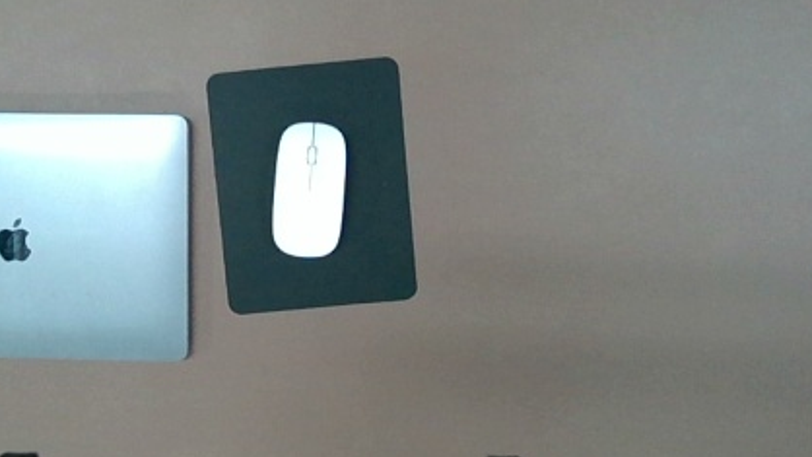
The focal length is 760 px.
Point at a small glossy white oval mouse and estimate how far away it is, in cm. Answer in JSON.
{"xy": [309, 187], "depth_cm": 62.2}
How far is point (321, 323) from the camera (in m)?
0.655
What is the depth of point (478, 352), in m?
0.656
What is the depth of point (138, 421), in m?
0.660
